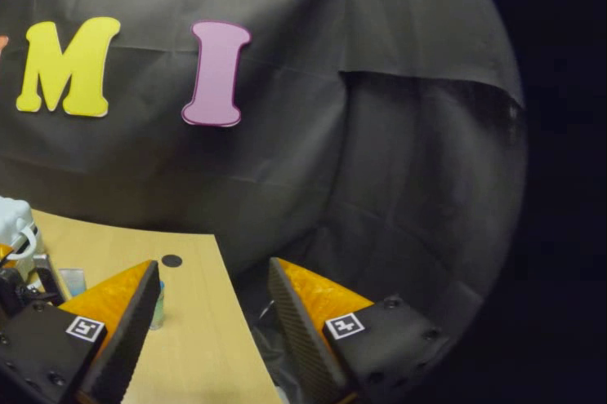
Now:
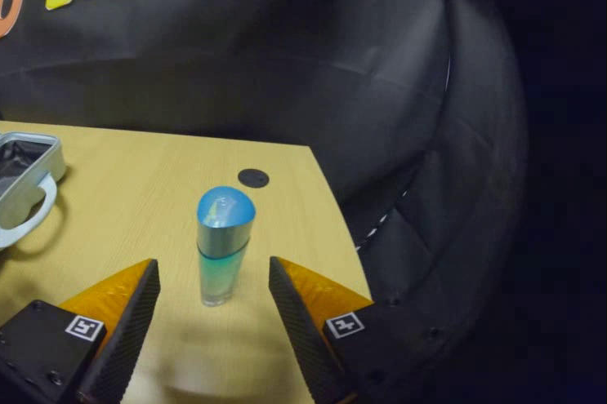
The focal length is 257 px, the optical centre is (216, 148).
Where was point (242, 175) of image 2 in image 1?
[164, 258]
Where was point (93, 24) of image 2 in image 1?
[54, 137]
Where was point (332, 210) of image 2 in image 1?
[225, 281]
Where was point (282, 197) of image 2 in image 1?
[191, 275]
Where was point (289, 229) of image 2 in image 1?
[197, 300]
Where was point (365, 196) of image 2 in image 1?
[266, 265]
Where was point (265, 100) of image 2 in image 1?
[180, 205]
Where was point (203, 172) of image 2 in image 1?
[137, 257]
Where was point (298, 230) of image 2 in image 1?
[201, 293]
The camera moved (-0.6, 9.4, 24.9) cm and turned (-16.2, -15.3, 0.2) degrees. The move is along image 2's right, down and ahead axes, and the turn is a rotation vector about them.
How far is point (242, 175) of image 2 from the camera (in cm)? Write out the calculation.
Same point in image 1: (164, 258)
Lens distortion: too large to triangulate
Estimated depth ≈ 47.9 cm
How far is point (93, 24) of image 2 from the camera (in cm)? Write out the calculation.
Same point in image 1: (54, 137)
Lens distortion: too large to triangulate
Estimated depth ≈ 48.4 cm
